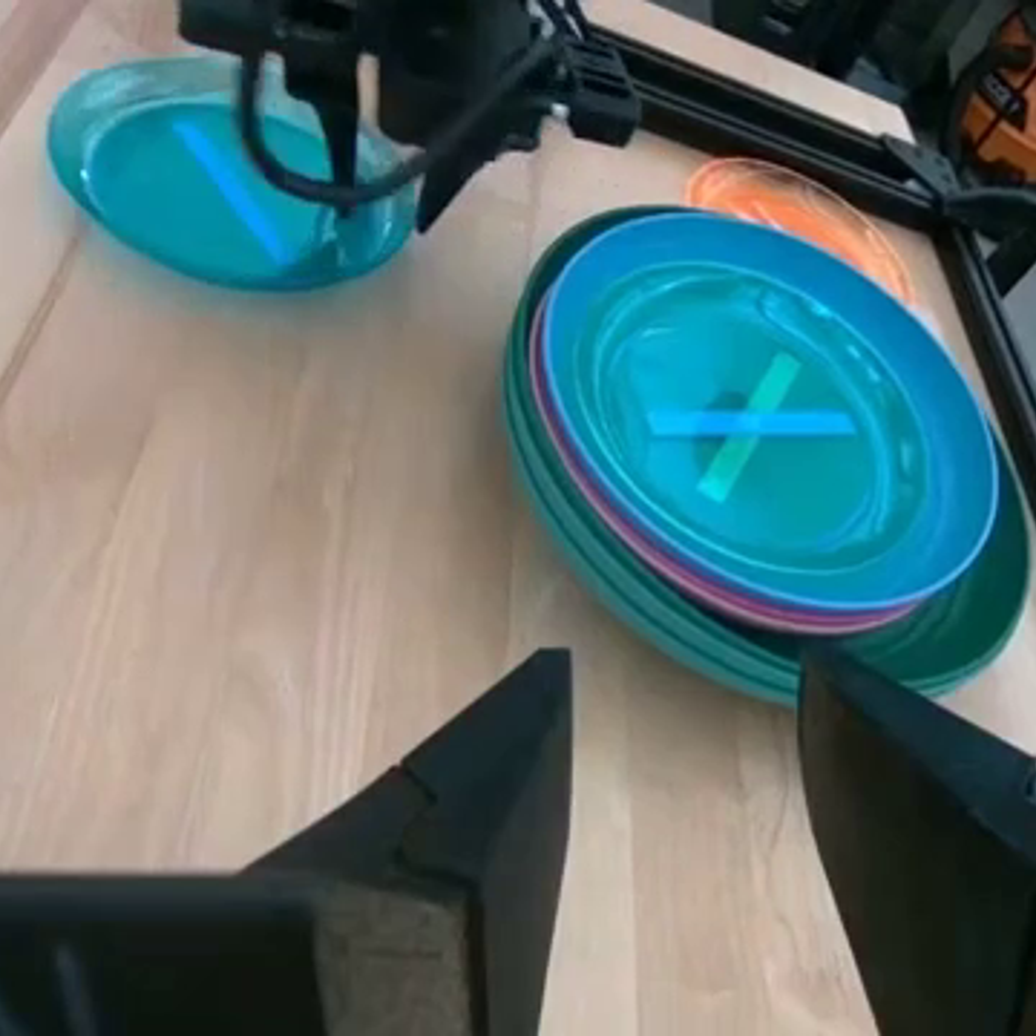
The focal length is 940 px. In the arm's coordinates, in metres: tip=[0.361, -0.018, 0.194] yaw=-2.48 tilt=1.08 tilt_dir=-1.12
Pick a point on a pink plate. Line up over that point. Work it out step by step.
Pink plate: pixel (833, 623)
Spot straight below the gripper: (364, 1027)
Offset right in the picture ≈ 0.135 m
Offset up in the picture ≈ 0.126 m
Picture right, in the arm's axes = (cos(yaw), sin(yaw)) = (cos(-2.48), sin(-2.48)) = (-0.789, -0.614)
Picture up, in the arm's axes = (-sin(yaw), cos(yaw)) = (0.614, -0.789)
Move = offset right × picture right + offset up × picture up = 0.135 × (-0.789, -0.614) + 0.126 × (0.614, -0.789) = (-0.029, -0.182) m
New position = tip + move = (0.361, -0.018) + (-0.029, -0.182) = (0.332, -0.200) m
Length of the move = √((-0.029)² + (-0.182)²) = 0.184 m
Lined up before moving (within 0.02 m)? 0.184 ≥ 0.02, so no
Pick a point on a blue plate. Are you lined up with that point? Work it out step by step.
Blue plate: pixel (769, 412)
Spot straight below the gripper: (364, 1027)
Offset right in the picture ≈ 0.123 m
Offset up in the picture ≈ 0.228 m
Picture right, in the arm's axes = (cos(yaw), sin(yaw)) = (cos(-2.48), sin(-2.48)) = (-0.789, -0.614)
Picture up, in the arm's axes = (-sin(yaw), cos(yaw)) = (0.614, -0.789)
Move = offset right × picture right + offset up × picture up = 0.123 × (-0.789, -0.614) + 0.228 × (0.614, -0.789) = (0.043, -0.255) m
New position = tip + move = (0.361, -0.018) + (0.043, -0.255) = (0.404, -0.273) m
Length of the move = √(0.043² + (-0.255)²) = 0.259 m
Lined up (within 0.02 m)? 0.259 ≥ 0.02, so no
